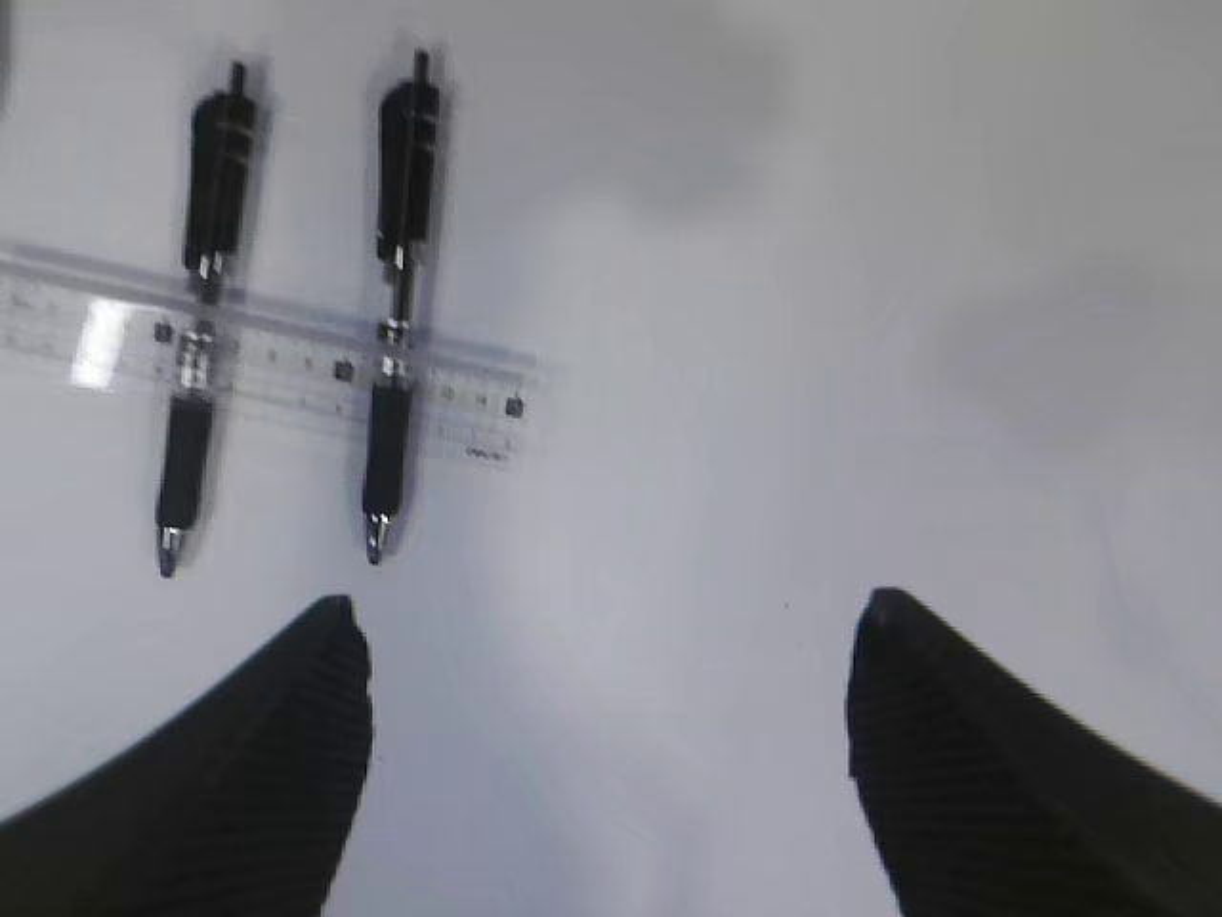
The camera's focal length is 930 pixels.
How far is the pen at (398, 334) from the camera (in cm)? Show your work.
Actual span ≈ 12.9 cm
Edges: (390, 525), (410, 80)
Span in pixels = sqrt((410 - 390)^2 + (525 - 80)^2) = 445 px
Depth = focal length * actual span / span in pixels = 930 * 12.9 / 445 = 27.0 cm
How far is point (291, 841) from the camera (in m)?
0.092
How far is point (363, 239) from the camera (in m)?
0.277
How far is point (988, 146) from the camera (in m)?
0.287
